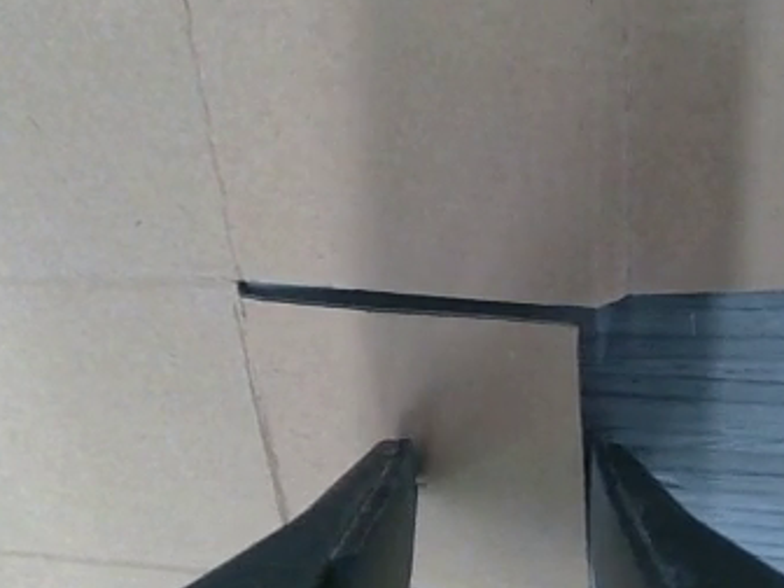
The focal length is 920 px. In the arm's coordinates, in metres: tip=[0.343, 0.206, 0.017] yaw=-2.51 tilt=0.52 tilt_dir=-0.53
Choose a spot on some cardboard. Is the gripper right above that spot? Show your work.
Cardboard: pixel (549, 38)
Spot straight below the gripper: (500, 444)
Offset right in the picture ≈ 0.008 m
Offset up in the picture ≈ 0.065 m
Picture right, in the arm's axes = (cos(yaw), sin(yaw)) = (cos(-2.51), sin(-2.51)) = (-0.807, -0.590)
Picture up, in the arm's axes = (-sin(yaw), cos(yaw)) = (0.590, -0.807)
Move = offset right × picture right + offset up × picture up = 0.008 × (-0.807, -0.590) + 0.065 × (0.590, -0.807) = (0.032, -0.057) m
Goal = tip + move = (0.343, 0.206) + (0.032, -0.057) = (0.375, 0.149) m
Distance to move = √(0.032² + (-0.057)²) = 0.065 m
Lined up (within 0.02 m)? 0.065 ≥ 0.02, so no
